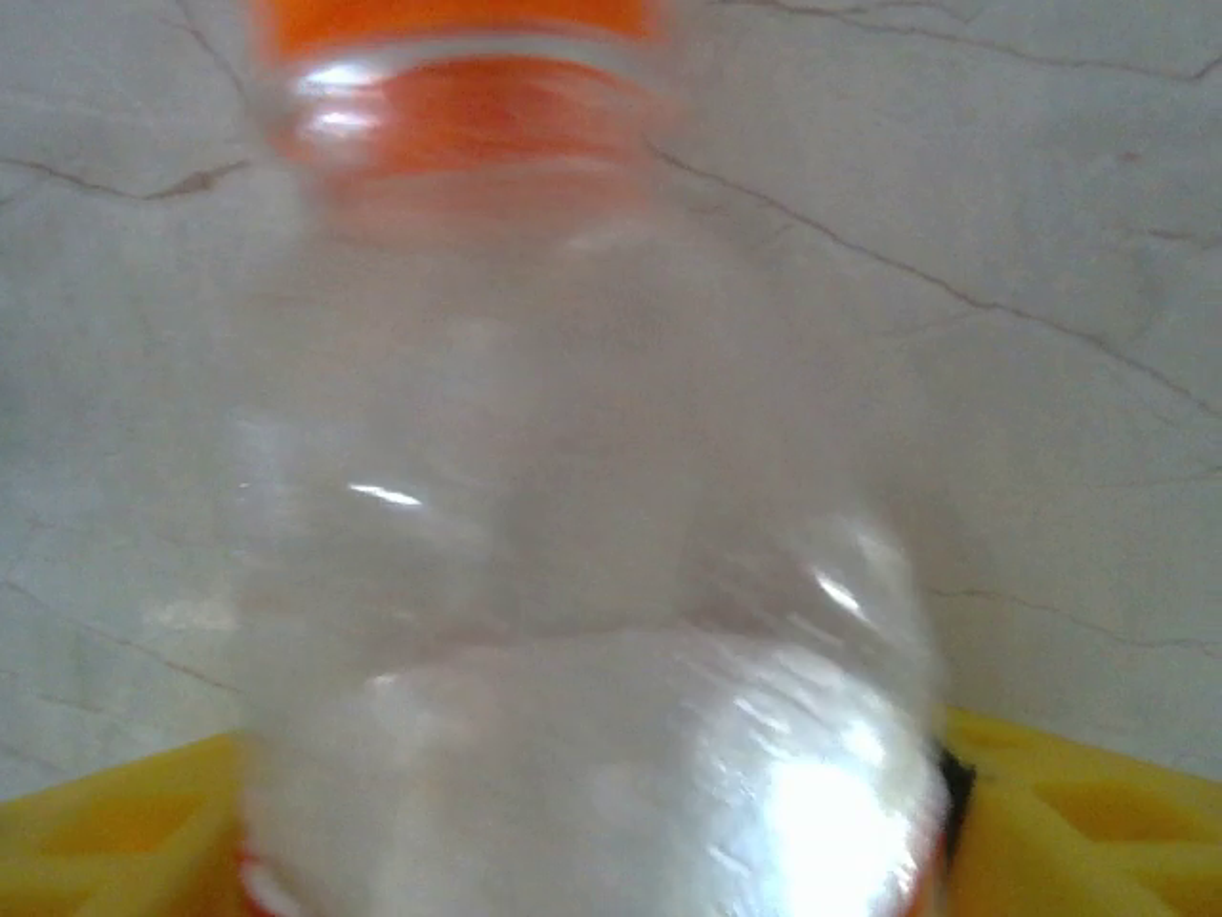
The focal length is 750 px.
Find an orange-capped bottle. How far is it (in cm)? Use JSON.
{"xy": [506, 669], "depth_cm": 7.4}
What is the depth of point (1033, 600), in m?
0.087
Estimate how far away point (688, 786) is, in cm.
7.0
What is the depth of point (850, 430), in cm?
8.3
